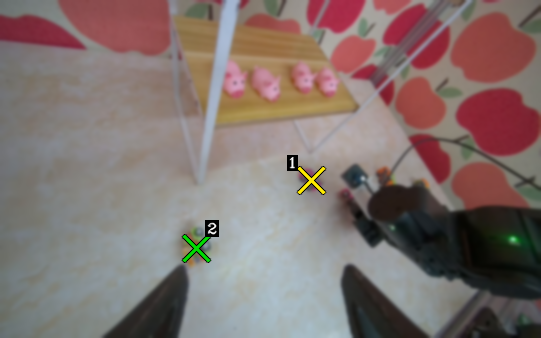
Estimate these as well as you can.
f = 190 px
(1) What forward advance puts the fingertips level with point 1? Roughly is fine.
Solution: Approximately 30 cm
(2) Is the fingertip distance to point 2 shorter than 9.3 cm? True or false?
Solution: False
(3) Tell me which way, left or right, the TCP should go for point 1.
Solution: Right
